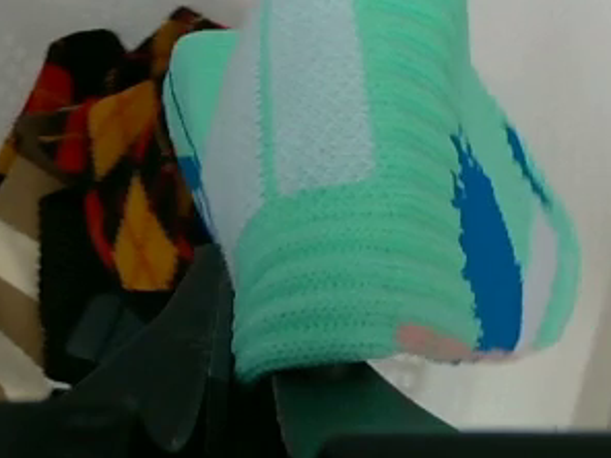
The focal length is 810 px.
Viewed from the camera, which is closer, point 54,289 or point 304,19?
point 304,19

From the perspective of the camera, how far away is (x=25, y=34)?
1.275 feet

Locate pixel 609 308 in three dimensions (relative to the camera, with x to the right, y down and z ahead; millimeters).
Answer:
(167, 43, 465)

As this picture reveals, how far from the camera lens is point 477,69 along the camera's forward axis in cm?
47.5

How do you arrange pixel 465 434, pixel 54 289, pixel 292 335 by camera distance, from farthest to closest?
pixel 54 289
pixel 292 335
pixel 465 434

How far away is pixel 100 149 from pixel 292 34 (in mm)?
250

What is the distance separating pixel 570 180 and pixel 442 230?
0.399 meters

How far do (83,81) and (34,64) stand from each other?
31mm

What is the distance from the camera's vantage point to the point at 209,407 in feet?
0.267

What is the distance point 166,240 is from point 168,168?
28 millimetres

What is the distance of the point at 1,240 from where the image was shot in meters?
0.362

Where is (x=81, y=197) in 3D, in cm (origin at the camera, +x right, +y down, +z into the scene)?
(-9.8, -1.4, 34.4)

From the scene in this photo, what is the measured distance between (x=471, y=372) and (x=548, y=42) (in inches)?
7.86

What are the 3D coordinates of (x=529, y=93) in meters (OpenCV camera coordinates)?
(0.130, -0.080, 0.478)

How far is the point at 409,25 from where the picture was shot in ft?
0.334

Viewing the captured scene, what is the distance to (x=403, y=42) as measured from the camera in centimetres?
10.1

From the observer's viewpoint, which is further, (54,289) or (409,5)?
(54,289)

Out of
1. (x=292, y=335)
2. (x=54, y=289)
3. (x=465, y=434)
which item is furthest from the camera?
(x=54, y=289)

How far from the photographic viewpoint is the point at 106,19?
38.9 centimetres

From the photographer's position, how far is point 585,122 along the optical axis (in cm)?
48.1

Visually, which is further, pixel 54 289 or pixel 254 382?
pixel 54 289

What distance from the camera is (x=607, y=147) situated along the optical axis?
1.577 feet

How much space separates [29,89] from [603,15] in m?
0.341
